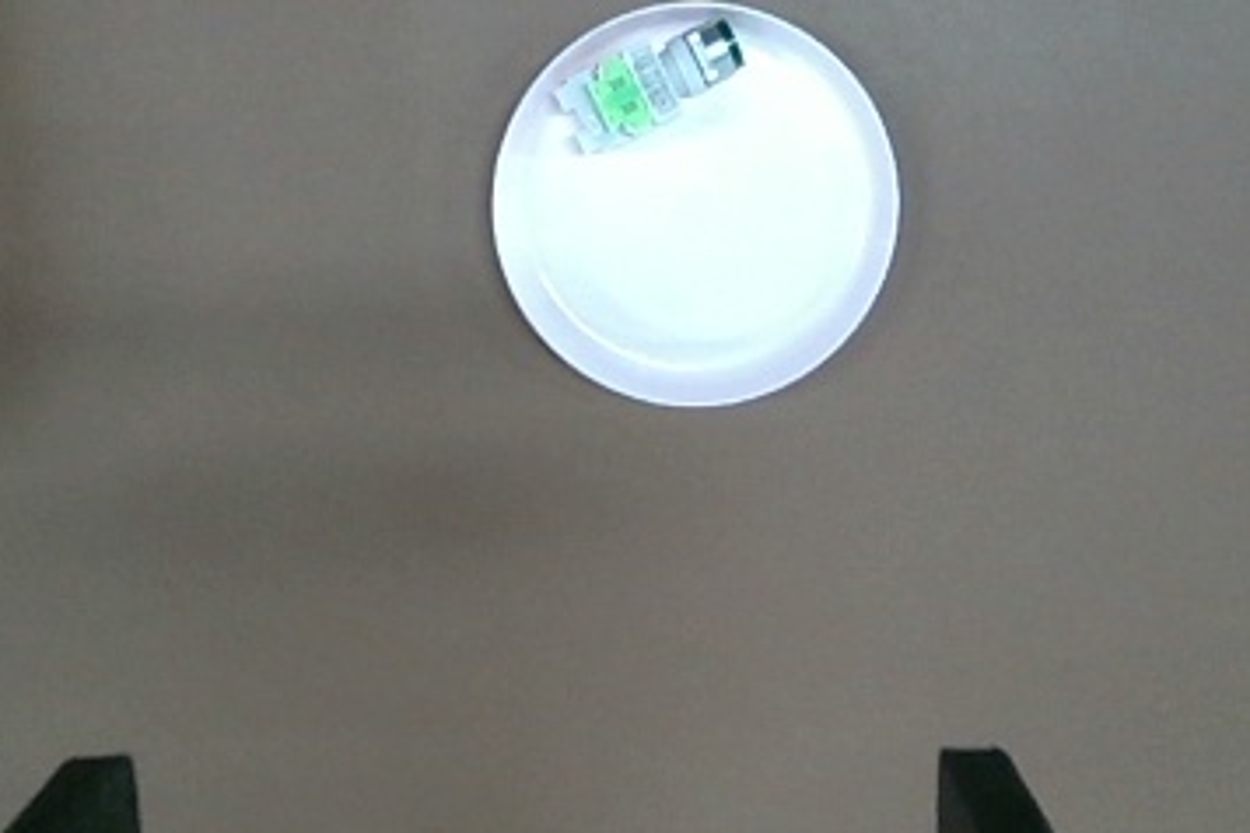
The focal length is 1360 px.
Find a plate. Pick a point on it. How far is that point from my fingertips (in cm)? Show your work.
Where the fingertips would meet: at (538, 778), depth ≈ 16.4 cm
Plate: at (702, 260), depth ≈ 63.5 cm
Forward = object depth − fingertip depth = 63.5 − 16.4 = 47.1 cm
Right of the fingertips ≈ 4.5 cm
Down from the fingertips ≈ -7.1 cm
Straight-line distance = √(forward² + right² + down²) = √(47.1² + 4.5² + (-7.1)²) = 47.8 cm
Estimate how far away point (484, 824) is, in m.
0.675
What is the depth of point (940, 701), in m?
0.663
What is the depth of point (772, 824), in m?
0.672
